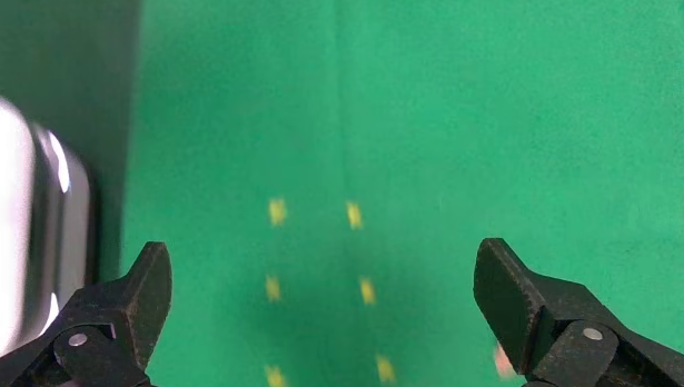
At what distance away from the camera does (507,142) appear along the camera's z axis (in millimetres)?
421

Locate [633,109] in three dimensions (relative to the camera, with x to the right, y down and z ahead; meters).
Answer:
(0.243, -0.070, 0.436)

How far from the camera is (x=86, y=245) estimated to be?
381mm

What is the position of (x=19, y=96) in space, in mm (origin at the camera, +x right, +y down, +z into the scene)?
(-285, -87, 406)

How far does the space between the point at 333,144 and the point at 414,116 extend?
0.072 meters

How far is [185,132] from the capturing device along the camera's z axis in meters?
0.401

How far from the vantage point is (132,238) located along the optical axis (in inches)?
14.82

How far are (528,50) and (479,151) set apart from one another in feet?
0.337

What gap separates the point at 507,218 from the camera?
405 millimetres

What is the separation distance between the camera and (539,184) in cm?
41.4

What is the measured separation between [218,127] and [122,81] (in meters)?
0.098

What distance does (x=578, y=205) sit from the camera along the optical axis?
1.352 ft

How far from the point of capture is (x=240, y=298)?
14.67 inches

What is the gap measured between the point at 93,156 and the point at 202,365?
200 mm

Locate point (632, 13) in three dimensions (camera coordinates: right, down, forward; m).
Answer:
(0.251, -0.156, 0.459)

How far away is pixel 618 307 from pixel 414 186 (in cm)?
18.4

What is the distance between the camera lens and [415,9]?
443mm
